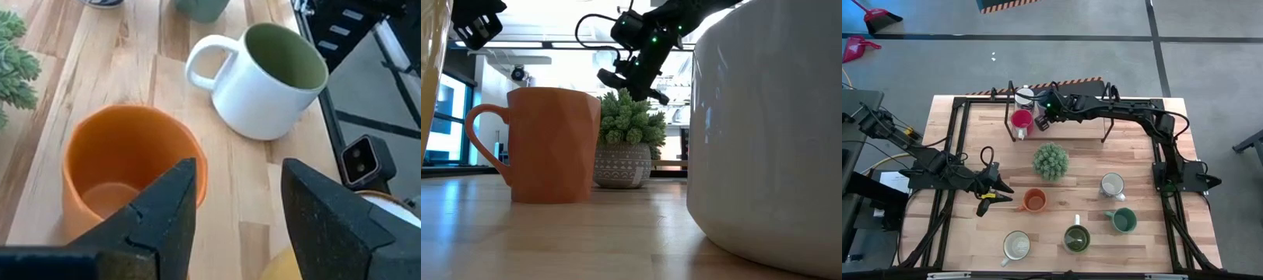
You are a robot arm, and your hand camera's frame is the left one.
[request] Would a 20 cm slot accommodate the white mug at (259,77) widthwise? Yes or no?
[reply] Yes
